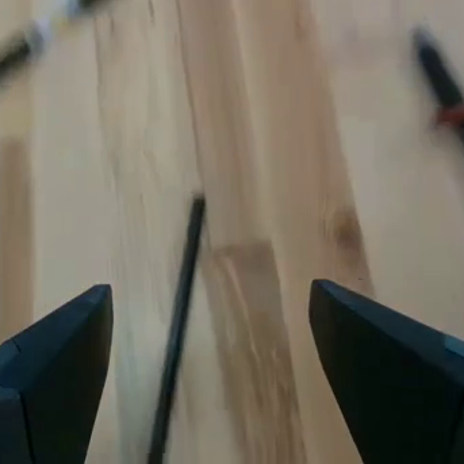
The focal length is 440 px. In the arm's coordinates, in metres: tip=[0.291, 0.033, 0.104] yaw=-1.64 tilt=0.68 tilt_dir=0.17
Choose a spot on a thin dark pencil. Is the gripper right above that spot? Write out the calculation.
Thin dark pencil: at (177, 321)
Where the gripper would land: (233, 332)
Error right in the picture ≈ -0.027 m
Error up in the picture ≈ 0.006 m
Picture right, in the arm's axes = (cos(yaw), sin(yaw)) = (cos(-1.64), sin(-1.64)) = (-0.069, -0.998)
Picture up, in the arm's axes = (-sin(yaw), cos(yaw)) = (0.998, -0.069)
Move = error right · picture right + error up · picture up = -0.027 · (-0.069, -0.998) + 0.006 · (0.998, -0.069) = (0.008, 0.027) m
New position = tip + move = (0.291, 0.033) + (0.008, 0.027) = (0.299, 0.060) m
Distance to move = √(0.008² + 0.027²) = 0.028 m
Lined up (within 0.02 m)? 0.028 ≥ 0.02, so no
